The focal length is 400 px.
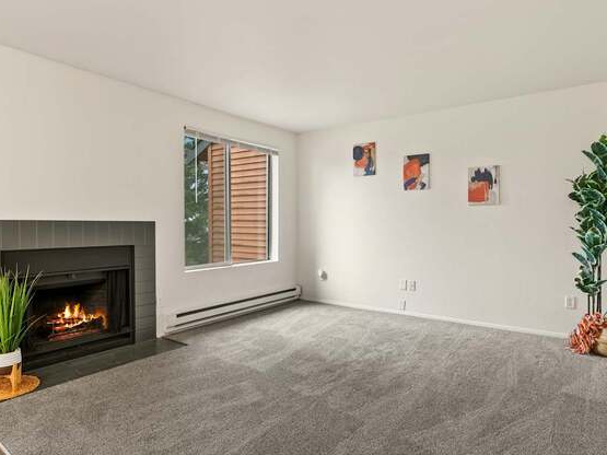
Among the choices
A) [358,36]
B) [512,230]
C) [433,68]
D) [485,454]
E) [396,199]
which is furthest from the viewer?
[396,199]

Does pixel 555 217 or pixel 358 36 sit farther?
pixel 555 217

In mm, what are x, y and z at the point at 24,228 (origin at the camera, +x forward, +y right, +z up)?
(3087, -2155, -4)

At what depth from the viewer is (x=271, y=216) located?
569 cm

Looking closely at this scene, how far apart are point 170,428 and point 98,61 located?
2.86 metres

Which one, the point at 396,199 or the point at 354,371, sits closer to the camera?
the point at 354,371

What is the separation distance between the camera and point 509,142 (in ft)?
14.2

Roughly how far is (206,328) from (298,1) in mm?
3291

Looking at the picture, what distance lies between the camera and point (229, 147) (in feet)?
16.3

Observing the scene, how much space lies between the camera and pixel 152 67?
3.42 m

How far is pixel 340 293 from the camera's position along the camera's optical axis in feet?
18.5

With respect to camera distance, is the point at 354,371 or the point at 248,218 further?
the point at 248,218

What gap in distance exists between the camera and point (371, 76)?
3641 mm

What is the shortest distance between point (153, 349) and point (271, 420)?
5.67ft

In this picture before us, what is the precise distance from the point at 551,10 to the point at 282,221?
3923 millimetres

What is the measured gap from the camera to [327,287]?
5755 mm

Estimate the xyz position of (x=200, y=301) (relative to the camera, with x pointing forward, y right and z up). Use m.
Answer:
(4.54, -1.16, -0.83)

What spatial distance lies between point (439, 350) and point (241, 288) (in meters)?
2.48

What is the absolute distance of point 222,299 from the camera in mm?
4809

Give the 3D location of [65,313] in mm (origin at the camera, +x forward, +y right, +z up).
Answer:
(3599, -2145, -772)

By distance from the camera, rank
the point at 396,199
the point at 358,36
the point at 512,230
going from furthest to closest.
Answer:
the point at 396,199
the point at 512,230
the point at 358,36

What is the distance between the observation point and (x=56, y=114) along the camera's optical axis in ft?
10.8

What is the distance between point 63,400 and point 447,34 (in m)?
3.59
